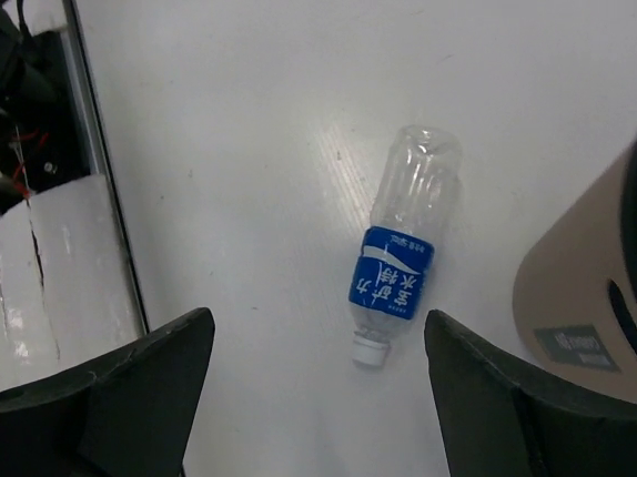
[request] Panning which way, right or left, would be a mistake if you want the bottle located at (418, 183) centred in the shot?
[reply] left
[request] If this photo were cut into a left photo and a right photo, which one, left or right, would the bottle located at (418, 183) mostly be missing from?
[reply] left
